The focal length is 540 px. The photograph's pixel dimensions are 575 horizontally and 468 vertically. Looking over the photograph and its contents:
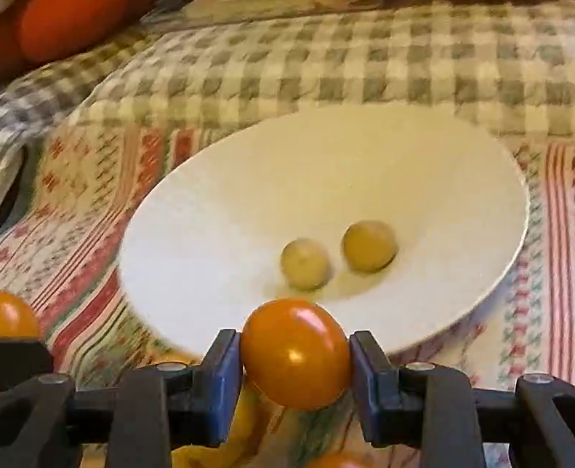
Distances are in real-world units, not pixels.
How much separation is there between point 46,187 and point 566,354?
405 millimetres

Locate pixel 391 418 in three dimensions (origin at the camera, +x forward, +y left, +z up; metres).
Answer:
(0.097, -0.020, -0.035)

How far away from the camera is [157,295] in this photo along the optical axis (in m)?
0.26

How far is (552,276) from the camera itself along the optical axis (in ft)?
0.83

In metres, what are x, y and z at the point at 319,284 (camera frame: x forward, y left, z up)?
(0.274, -0.016, -0.025)

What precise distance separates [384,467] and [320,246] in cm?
11.7

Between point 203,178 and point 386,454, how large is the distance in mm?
202

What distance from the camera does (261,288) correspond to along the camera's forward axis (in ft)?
0.93

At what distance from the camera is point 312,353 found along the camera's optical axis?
0.13 metres

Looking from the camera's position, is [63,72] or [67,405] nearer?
[67,405]

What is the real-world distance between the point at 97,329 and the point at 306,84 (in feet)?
0.70

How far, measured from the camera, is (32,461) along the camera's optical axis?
0.06 metres

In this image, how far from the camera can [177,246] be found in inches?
11.61

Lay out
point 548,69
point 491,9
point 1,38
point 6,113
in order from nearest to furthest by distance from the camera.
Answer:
point 548,69
point 491,9
point 6,113
point 1,38

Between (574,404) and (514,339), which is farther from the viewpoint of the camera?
(514,339)

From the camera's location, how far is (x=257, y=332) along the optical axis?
5.32 inches

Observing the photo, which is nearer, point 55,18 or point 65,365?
point 65,365

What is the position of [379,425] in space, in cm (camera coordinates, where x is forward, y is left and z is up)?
(9.8, -1.7, -3.7)

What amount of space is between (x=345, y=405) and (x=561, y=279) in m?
0.13

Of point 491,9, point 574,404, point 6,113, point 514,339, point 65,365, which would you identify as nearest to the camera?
point 574,404

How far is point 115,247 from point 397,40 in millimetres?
249

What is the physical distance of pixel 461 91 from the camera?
328mm

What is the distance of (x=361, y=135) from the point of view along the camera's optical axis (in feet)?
1.10
